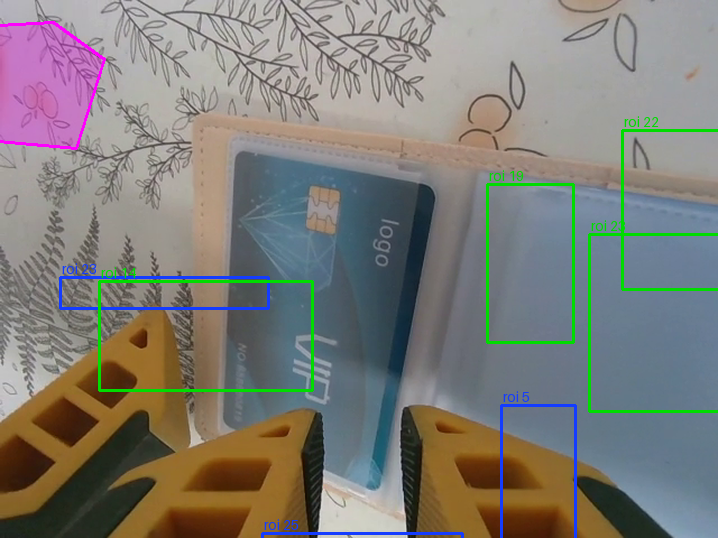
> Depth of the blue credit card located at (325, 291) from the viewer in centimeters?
approximately 11.6 centimeters
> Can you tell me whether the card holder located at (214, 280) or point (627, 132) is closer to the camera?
point (627, 132)
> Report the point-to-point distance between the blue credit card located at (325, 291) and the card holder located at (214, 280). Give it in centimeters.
approximately 4.1 centimeters
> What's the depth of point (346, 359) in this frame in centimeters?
approximately 11.9 centimeters
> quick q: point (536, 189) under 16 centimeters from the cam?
yes
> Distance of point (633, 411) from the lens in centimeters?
approximately 9.6 centimeters
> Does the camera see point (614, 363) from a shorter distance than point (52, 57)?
yes
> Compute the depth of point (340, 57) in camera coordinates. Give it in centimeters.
approximately 10.8 centimeters
